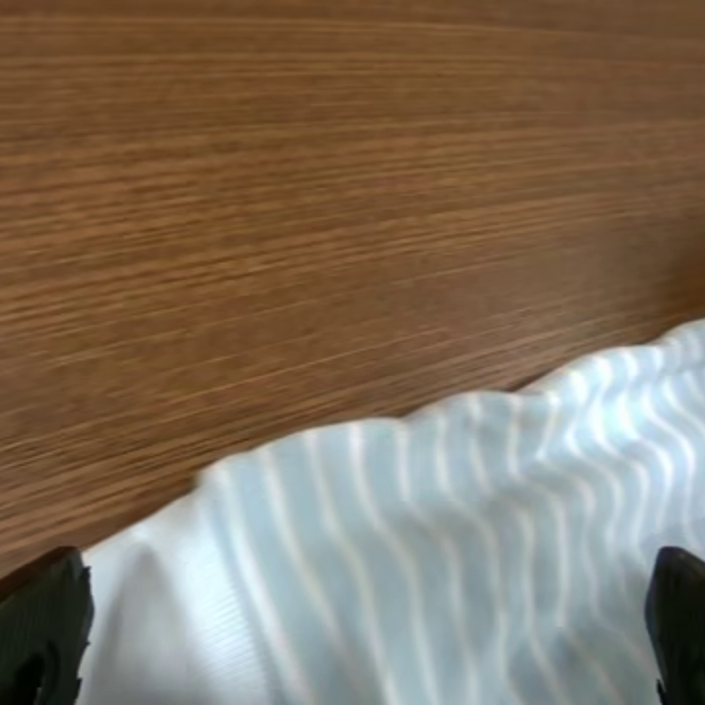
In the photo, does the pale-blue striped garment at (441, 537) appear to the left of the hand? No.
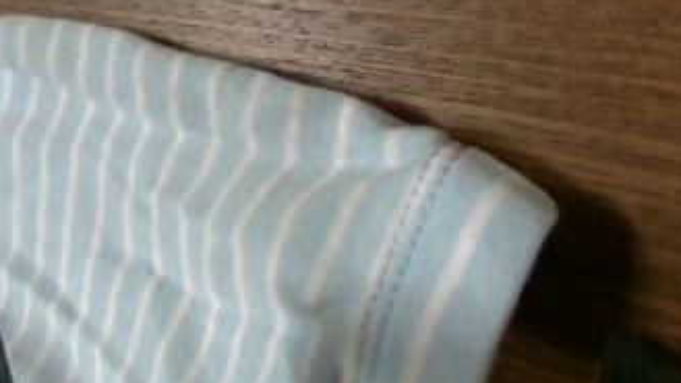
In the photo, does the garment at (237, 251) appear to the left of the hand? Yes.
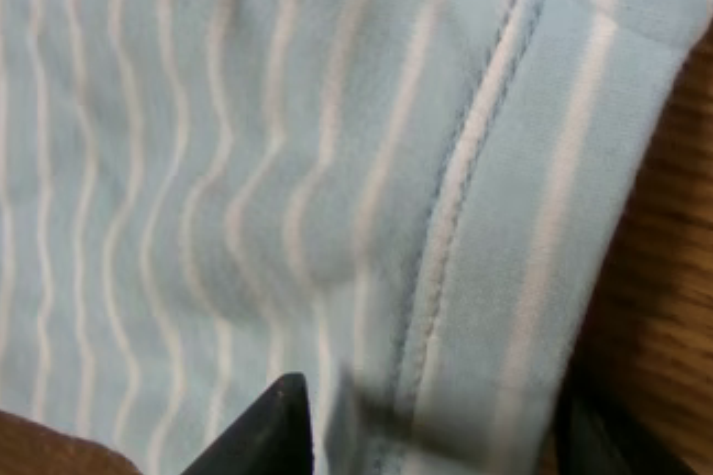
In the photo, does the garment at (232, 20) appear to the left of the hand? Yes.
